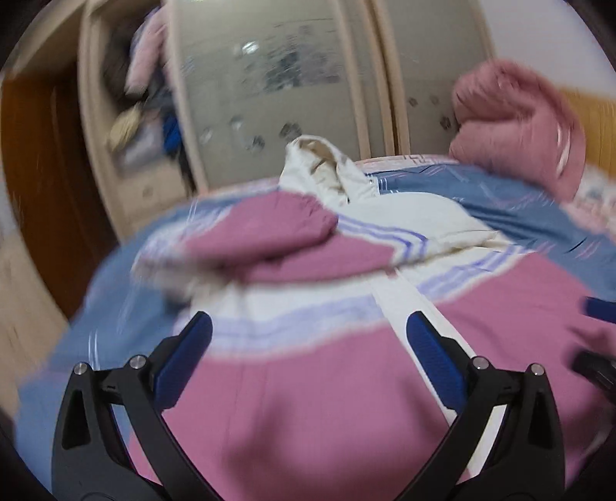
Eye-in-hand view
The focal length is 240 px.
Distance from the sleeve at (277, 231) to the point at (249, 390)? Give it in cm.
Somewhere around 21.4 cm.

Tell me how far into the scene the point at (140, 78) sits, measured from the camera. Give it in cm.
It's about 67.5 cm away.

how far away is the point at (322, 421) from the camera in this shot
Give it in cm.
Close to 13.5 cm.

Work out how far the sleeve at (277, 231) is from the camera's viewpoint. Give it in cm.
It's about 32.8 cm away.

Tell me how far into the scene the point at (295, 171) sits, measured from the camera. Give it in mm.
The point at (295, 171) sits about 563 mm away.

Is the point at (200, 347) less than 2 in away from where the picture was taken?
Nope.

